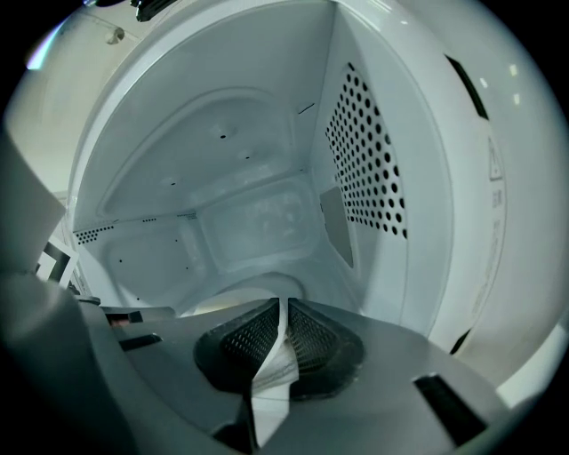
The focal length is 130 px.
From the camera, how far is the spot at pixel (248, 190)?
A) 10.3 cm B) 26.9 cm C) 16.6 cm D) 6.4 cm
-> B
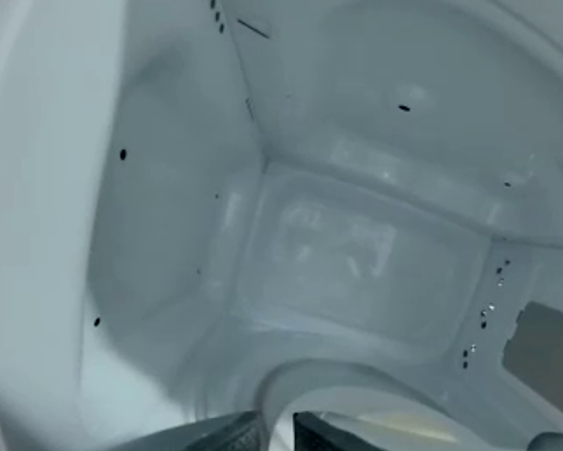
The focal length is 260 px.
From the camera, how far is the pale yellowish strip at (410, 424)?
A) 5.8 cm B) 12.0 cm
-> B
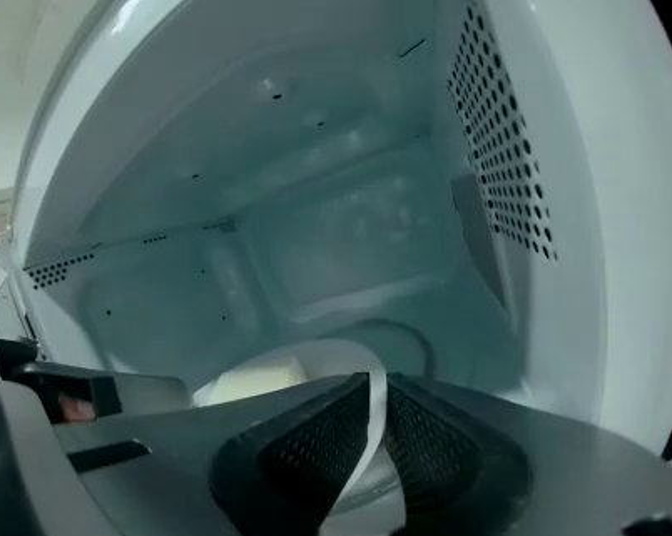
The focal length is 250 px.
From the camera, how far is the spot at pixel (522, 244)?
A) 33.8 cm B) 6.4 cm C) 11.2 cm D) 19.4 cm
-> B
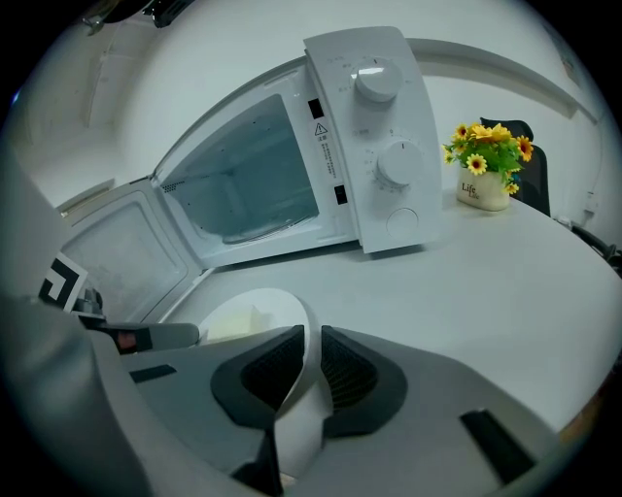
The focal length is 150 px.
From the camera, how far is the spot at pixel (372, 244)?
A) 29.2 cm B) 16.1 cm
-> B
